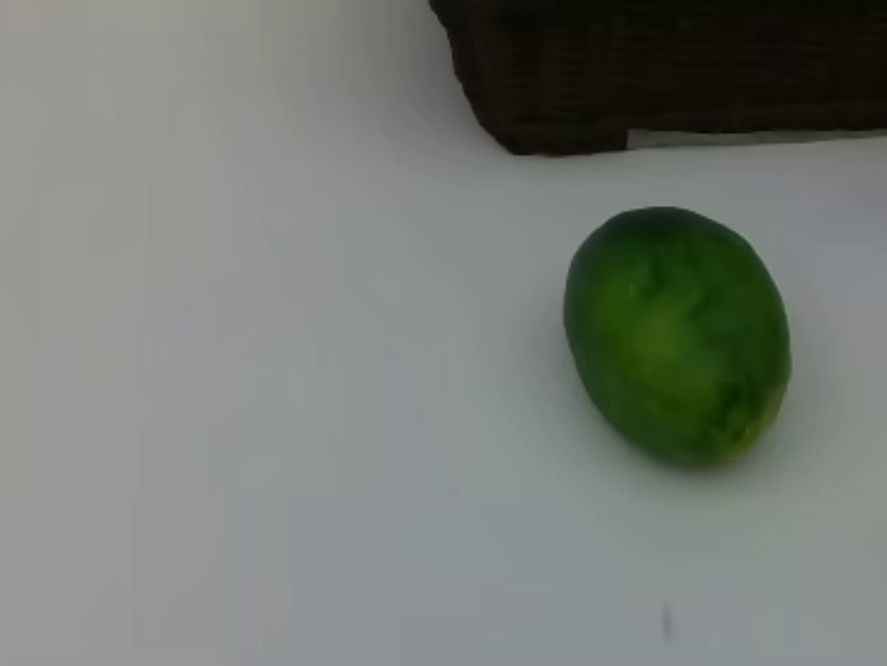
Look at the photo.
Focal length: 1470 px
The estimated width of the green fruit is 6.7 centimeters.
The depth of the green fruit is 42.1 centimeters.
